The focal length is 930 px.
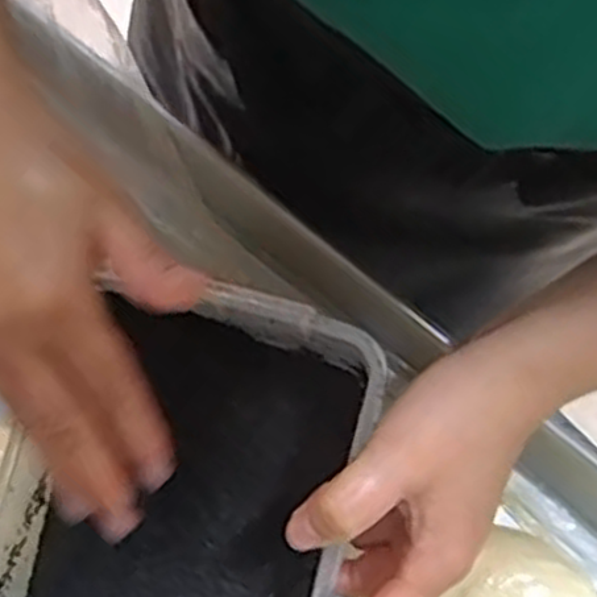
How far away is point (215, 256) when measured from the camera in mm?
493

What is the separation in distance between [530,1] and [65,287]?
0.541 feet

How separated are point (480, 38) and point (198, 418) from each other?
7.86 inches

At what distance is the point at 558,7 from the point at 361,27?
0.245 ft

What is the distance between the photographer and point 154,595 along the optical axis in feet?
1.267

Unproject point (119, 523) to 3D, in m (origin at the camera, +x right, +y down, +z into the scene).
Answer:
(-0.068, 0.086, 0.343)

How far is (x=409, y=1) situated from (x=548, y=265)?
35.9 cm

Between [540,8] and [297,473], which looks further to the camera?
[297,473]

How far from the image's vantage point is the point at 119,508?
1.122 ft

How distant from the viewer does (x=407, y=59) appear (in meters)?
0.309

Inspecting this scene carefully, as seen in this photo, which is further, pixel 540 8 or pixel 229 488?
pixel 229 488

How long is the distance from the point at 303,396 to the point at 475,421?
83 mm

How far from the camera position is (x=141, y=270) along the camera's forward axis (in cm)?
30.8

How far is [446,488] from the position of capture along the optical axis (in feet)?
1.120

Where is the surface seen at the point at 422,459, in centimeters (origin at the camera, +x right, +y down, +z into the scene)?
(4.3, 5.8, 33.6)

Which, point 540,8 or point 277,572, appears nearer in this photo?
point 540,8

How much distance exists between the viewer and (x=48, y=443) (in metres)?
0.329

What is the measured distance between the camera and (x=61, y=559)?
38.9 centimetres

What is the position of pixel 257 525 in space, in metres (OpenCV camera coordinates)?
(-0.018, 0.098, 0.394)

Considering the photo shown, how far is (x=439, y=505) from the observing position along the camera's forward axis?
1.121ft

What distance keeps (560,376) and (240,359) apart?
13.0 centimetres
